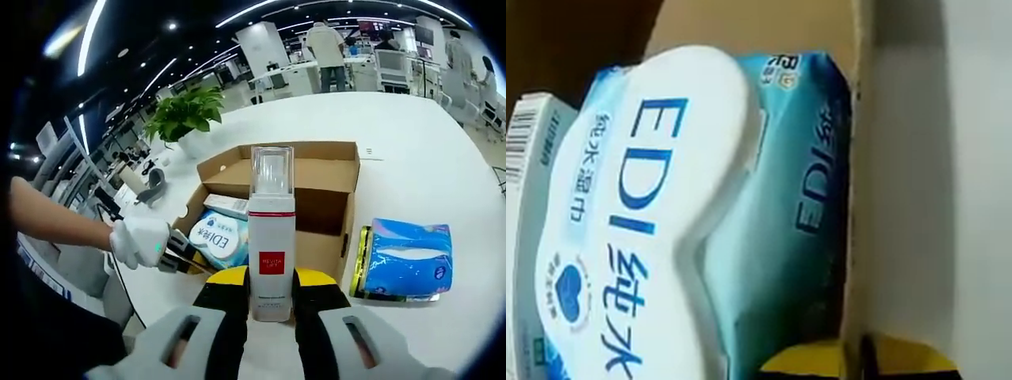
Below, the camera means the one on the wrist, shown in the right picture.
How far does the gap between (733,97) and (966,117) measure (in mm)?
94

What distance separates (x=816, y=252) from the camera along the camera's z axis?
0.321ft

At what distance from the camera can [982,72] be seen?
119 mm

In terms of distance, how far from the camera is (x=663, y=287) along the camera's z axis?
7.9 centimetres

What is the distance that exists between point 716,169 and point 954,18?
13.0 cm

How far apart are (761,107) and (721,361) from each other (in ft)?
0.205

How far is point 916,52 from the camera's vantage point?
0.132 metres

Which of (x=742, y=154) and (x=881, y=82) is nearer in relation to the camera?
(x=742, y=154)

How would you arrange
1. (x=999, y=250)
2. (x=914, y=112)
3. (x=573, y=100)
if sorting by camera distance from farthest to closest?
(x=573, y=100)
(x=914, y=112)
(x=999, y=250)

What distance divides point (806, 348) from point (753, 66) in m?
0.080

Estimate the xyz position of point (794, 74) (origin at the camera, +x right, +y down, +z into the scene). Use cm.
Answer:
(0.9, -3.2, 9.3)

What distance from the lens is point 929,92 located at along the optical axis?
0.127m

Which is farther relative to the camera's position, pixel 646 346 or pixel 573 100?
pixel 573 100

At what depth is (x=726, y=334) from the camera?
78 mm

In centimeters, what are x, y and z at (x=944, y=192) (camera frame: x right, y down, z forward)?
(6.8, 0.1, 11.7)

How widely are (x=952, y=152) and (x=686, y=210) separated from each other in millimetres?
100

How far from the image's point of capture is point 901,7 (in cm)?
13.9

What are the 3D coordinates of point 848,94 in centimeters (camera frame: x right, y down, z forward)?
(2.8, -3.1, 11.0)

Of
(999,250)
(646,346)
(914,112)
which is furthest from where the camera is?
(914,112)

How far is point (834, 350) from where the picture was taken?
8.7 cm

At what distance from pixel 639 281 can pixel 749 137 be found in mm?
44

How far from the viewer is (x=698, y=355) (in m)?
0.073

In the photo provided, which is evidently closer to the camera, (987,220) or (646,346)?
(646,346)
